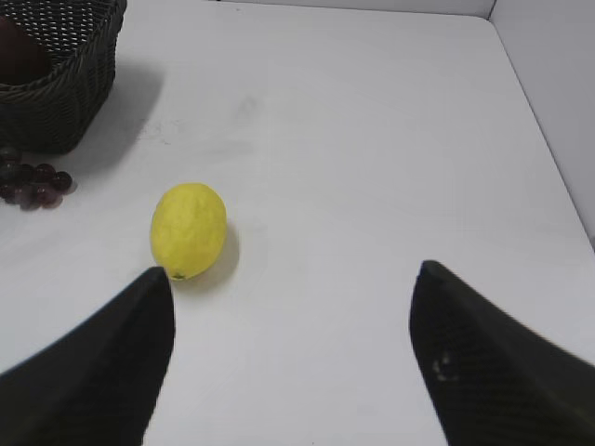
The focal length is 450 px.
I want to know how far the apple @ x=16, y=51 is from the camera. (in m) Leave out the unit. 0.44
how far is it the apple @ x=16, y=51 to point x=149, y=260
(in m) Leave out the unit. 0.24
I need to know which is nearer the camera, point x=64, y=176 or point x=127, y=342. point x=127, y=342
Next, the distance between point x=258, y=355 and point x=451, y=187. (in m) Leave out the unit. 0.26
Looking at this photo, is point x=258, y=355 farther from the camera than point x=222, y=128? No
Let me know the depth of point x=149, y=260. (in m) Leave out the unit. 0.39
